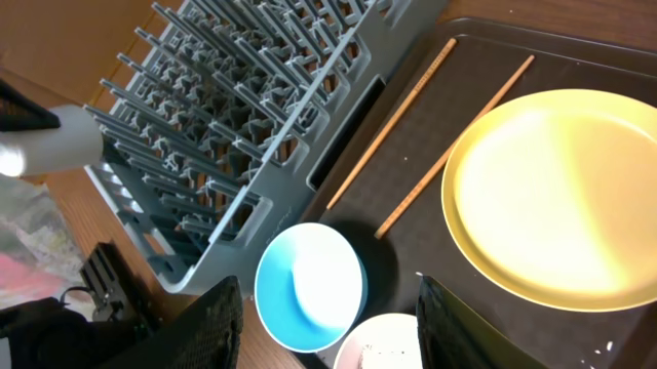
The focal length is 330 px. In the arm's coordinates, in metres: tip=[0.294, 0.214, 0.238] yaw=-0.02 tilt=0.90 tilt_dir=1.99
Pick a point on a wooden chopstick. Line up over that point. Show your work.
Wooden chopstick: at (429, 175)
Where the gripper would land: (454, 309)
Gap right in the image ≈ -0.009 m
Gap up in the image ≈ 0.128 m
Image right, in the arm's axes = (cos(yaw), sin(yaw)) = (cos(-0.02), sin(-0.02)) = (1.000, -0.020)
Image up, in the arm's axes = (-sin(yaw), cos(yaw)) = (0.020, 1.000)
Move = gap right × image right + gap up × image up = -0.009 × (1.000, -0.020) + 0.128 × (0.020, 1.000) = (-0.006, 0.128) m
Goal = tip + move = (0.294, 0.214) + (-0.006, 0.128) = (0.288, 0.342) m
Length of the move = √((-0.006)² + 0.128²) = 0.128 m
Lined up to begin with (within 0.02 m)? 0.128 ≥ 0.02, so no
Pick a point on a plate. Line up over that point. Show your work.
Plate: at (550, 175)
Where the gripper would land: (454, 309)
Gap right in the image ≈ 0.094 m
Gap up in the image ≈ 0.111 m
Image right, in the arm's axes = (cos(yaw), sin(yaw)) = (cos(-0.02), sin(-0.02)) = (1.000, -0.020)
Image up, in the arm's axes = (-sin(yaw), cos(yaw)) = (0.020, 1.000)
Move = gap right × image right + gap up × image up = 0.094 × (1.000, -0.020) + 0.111 × (0.020, 1.000) = (0.096, 0.109) m
Goal = tip + move = (0.294, 0.214) + (0.096, 0.109) = (0.390, 0.323) m
Length of the move = √(0.096² + 0.109²) = 0.145 m
Lined up to begin with (within 0.02 m)? 0.145 ≥ 0.02, so no
